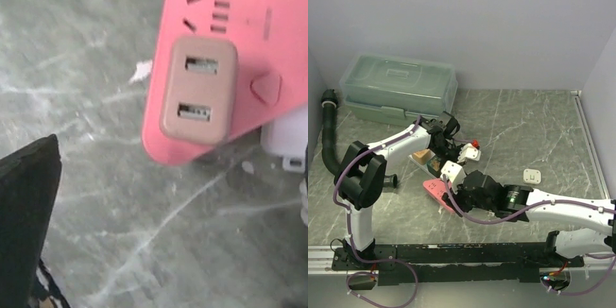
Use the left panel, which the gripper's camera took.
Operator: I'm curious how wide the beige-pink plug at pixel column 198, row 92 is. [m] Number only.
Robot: 0.028
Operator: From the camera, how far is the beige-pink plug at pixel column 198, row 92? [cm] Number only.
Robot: 18.1
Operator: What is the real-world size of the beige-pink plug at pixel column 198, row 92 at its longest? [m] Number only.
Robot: 0.042
